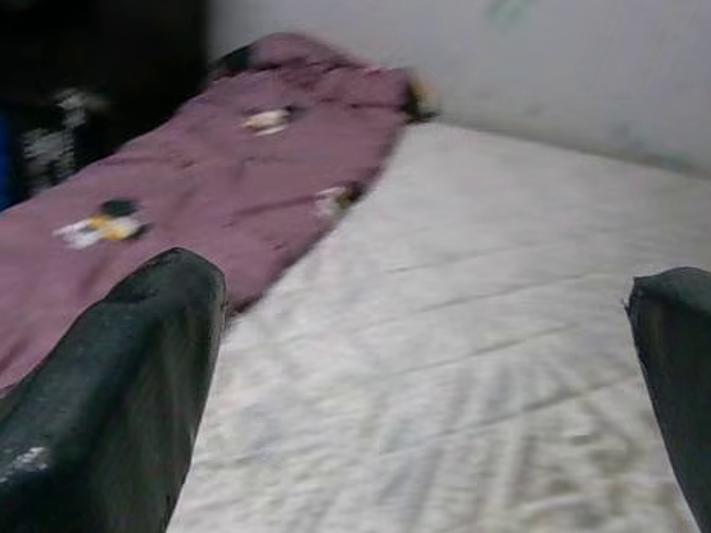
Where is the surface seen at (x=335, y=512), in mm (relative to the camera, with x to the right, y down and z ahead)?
(-17, 211, 530)

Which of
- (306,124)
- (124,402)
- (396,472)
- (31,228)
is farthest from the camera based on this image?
(306,124)

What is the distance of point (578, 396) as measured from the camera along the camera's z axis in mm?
668

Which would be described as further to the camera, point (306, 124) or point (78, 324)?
point (306, 124)

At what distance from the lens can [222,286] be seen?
10.3 centimetres

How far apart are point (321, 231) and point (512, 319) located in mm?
309

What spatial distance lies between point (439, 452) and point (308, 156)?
0.634 metres

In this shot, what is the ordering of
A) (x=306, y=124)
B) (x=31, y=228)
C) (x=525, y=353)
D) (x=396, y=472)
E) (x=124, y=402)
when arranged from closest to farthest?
(x=124, y=402), (x=396, y=472), (x=525, y=353), (x=31, y=228), (x=306, y=124)

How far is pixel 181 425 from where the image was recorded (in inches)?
3.34

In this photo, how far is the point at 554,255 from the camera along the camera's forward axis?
3.015 ft

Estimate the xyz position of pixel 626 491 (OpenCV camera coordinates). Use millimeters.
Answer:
(253, 210, 565)

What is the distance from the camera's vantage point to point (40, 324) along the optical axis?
0.664 metres

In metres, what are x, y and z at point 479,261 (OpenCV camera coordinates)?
(0.180, -0.006, 0.888)

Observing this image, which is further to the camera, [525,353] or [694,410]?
[525,353]

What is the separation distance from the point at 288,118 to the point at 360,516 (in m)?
0.856

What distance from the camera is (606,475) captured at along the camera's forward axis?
579mm

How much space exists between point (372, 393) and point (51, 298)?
1.256ft

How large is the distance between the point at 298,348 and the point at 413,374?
133 millimetres

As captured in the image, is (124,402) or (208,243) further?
(208,243)

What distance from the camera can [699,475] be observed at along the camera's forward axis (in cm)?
8.1

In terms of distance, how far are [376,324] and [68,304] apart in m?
0.352

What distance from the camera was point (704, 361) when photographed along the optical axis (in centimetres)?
7.9

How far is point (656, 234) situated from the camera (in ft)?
3.285
